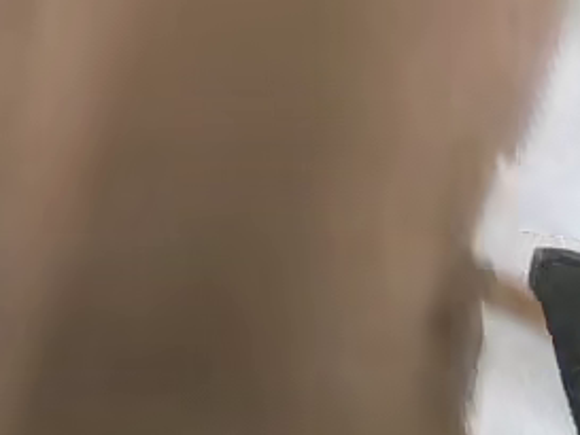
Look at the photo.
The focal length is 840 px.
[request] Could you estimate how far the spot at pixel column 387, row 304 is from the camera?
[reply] It's about 0.112 metres away.
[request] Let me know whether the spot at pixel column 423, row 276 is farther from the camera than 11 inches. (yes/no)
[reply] no
